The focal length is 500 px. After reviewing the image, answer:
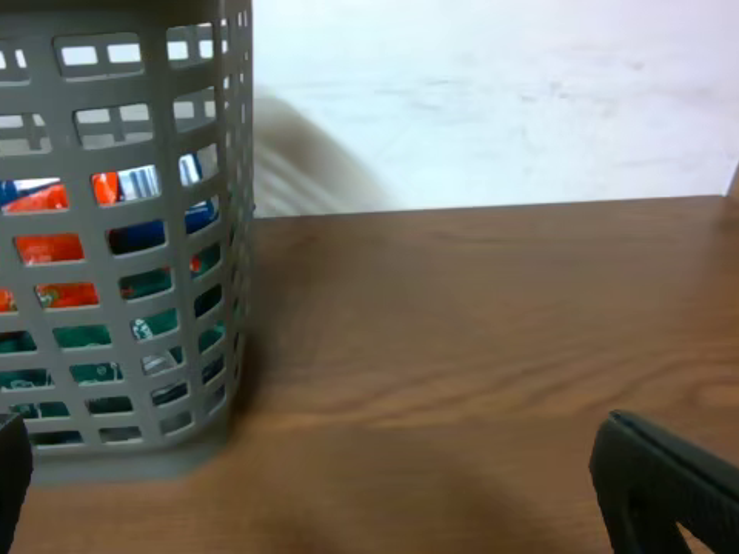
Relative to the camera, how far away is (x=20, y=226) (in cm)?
17.6

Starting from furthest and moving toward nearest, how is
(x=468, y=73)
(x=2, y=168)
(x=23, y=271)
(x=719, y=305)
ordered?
1. (x=468, y=73)
2. (x=719, y=305)
3. (x=23, y=271)
4. (x=2, y=168)

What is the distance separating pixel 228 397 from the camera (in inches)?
11.54

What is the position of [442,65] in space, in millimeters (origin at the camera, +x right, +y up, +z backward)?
(79, 234, -559)

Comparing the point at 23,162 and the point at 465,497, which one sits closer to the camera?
the point at 23,162

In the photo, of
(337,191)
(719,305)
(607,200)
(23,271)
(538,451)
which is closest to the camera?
(23,271)

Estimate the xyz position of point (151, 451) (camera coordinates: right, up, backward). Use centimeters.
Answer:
(-12.4, -10.0, -27.3)

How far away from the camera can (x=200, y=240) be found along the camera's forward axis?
218 millimetres

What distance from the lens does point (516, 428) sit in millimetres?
335

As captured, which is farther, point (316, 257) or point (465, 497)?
point (316, 257)

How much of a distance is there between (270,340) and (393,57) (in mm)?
340

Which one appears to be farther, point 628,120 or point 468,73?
point 628,120

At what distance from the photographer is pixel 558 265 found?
52.4 centimetres

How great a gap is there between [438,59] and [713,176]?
1.297 feet

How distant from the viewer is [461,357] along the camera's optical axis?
15.59 inches

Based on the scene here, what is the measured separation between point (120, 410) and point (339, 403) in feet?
0.489

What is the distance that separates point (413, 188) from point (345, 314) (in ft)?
0.805

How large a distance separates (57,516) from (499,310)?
36.2 cm

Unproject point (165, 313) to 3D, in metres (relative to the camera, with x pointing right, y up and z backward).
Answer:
(-0.097, -0.017, -0.230)

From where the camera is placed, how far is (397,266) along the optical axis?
0.520 metres

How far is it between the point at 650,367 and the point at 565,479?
0.140 metres

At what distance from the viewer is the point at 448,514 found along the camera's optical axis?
0.279 meters

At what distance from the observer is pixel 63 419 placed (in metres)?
0.238
